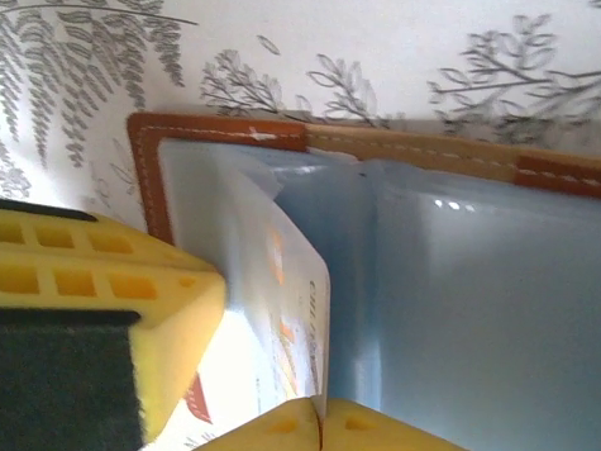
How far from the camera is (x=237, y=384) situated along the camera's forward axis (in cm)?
15.5

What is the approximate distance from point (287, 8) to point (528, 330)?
0.249 feet

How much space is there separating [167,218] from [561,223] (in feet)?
0.343

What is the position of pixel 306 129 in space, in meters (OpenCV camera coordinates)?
(0.001, -0.020, 0.104)

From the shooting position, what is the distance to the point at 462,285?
0.091m

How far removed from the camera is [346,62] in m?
0.095

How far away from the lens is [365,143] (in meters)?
0.097

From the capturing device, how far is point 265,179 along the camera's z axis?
0.111 m

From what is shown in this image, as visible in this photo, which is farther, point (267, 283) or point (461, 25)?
point (267, 283)

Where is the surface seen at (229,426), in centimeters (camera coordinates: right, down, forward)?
(-2.4, 6.9, 16.9)

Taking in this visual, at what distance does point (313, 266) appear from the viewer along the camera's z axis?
94 mm

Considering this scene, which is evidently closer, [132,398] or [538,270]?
[538,270]

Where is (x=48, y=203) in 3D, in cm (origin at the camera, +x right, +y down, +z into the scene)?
(-9.6, -0.8, 19.0)

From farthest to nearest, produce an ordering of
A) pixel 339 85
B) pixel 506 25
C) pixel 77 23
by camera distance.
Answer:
pixel 77 23, pixel 339 85, pixel 506 25

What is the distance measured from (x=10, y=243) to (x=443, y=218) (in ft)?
0.292

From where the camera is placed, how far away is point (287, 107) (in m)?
0.106

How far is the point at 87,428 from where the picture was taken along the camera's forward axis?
10.1 cm

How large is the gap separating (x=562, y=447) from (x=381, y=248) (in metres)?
0.051

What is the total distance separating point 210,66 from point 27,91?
0.090 meters

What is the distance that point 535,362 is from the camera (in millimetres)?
88

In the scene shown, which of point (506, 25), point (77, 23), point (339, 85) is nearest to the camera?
point (506, 25)

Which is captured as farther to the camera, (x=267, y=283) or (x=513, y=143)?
(x=267, y=283)
